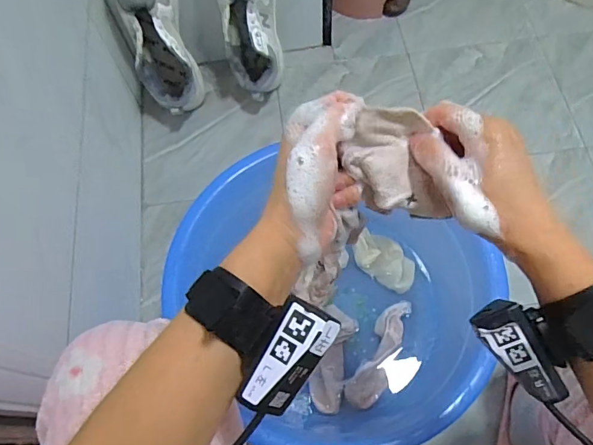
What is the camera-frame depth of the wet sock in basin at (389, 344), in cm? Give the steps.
Edge pixels: (409, 302), (354, 407)
True size across the line of sight ≈ 19.2 cm
Size in the image = √((409 − 354)² + (407 − 302)²) = 119 px
Focal length ≈ 460 px
Distance = focal length × true size ÷ size in the image = 460 × 19.2 ÷ 119 = 74.2 cm
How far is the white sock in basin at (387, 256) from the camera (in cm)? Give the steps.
Edge pixels: (353, 244), (413, 284)
True size across the line of sight ≈ 12.7 cm
Size in the image = √((413 − 353)² + (284 − 244)²) = 72 px
Distance = focal length × true size ÷ size in the image = 460 × 12.7 ÷ 72 = 81.1 cm
